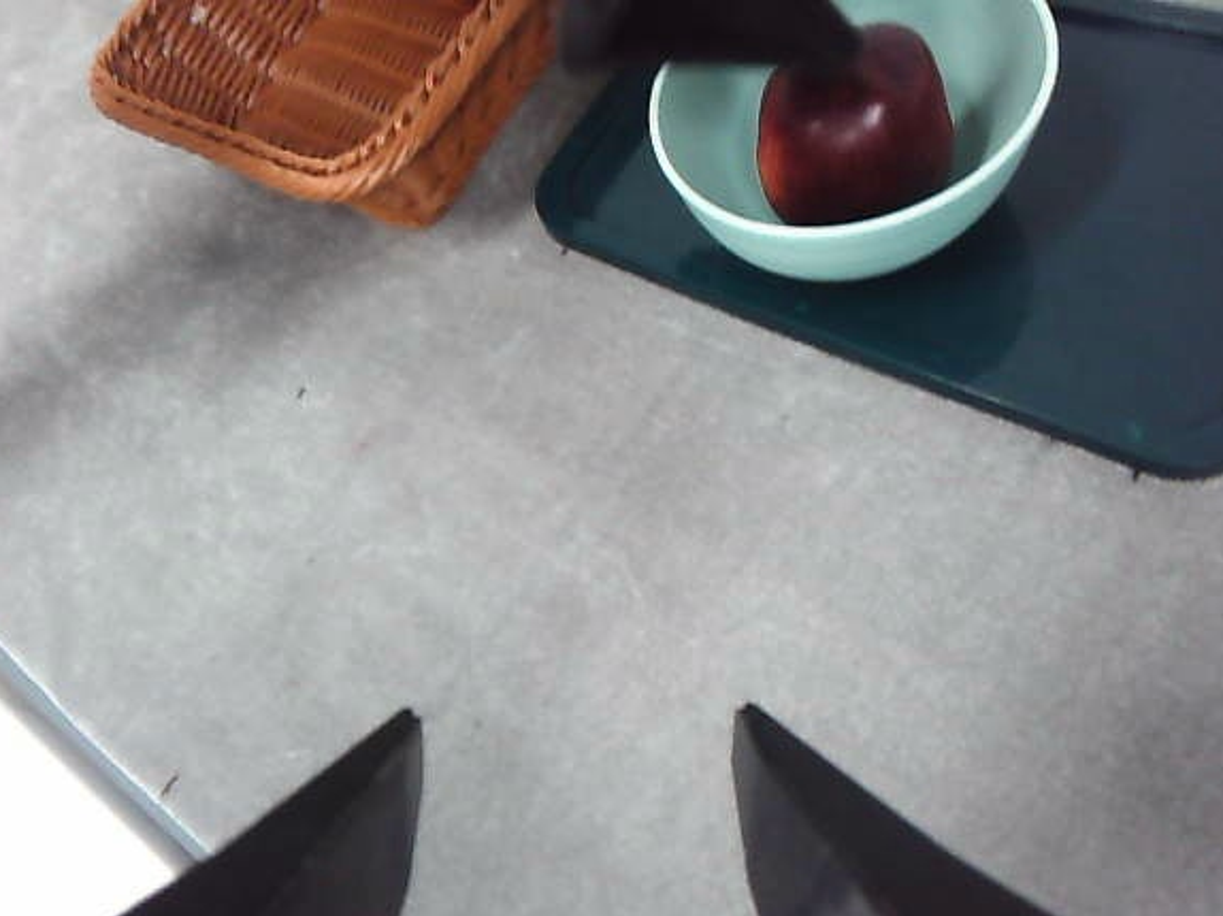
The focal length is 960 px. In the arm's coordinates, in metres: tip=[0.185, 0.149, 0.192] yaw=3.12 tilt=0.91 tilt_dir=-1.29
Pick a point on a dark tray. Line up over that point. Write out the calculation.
Dark tray: pixel (1074, 318)
Spot straight below the gripper: (794, 889)
Error right in the image ≈ 0.103 m
Error up in the image ≈ 0.163 m
Image right, in the arm's axes = (cos(yaw), sin(yaw)) = (cos(3.12), sin(3.12)) = (-1.000, 0.022)
Image up, in the arm's axes = (-sin(yaw), cos(yaw)) = (-0.022, -1.000)
Move = error right · image right + error up · image up = 0.103 · (-1.000, 0.022) + 0.163 · (-0.022, -1.000) = (-0.107, -0.161) m
New position = tip + move = (0.185, 0.149) + (-0.107, -0.161) = (0.078, -0.012) m
Distance to move = √((-0.107)² + (-0.161)²) = 0.193 m
Lined up already (within 0.02 m)? 0.193 ≥ 0.02, so no
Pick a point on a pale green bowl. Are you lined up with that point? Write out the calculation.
Pale green bowl: pixel (993, 47)
Spot straight below the gripper: (794, 889)
Error right in the image ≈ 0.093 m
Error up in the image ≈ 0.239 m
Image right, in the arm's axes = (cos(yaw), sin(yaw)) = (cos(3.12), sin(3.12)) = (-1.000, 0.022)
Image up, in the arm's axes = (-sin(yaw), cos(yaw)) = (-0.022, -1.000)
Move = error right · image right + error up · image up = 0.093 · (-1.000, 0.022) + 0.239 · (-0.022, -1.000) = (-0.098, -0.237) m
New position = tip + move = (0.185, 0.149) + (-0.098, -0.237) = (0.087, -0.088) m
Distance to move = √((-0.098)² + (-0.237)²) = 0.256 m
Lined up (within 0.02 m)? 0.256 ≥ 0.02, so no
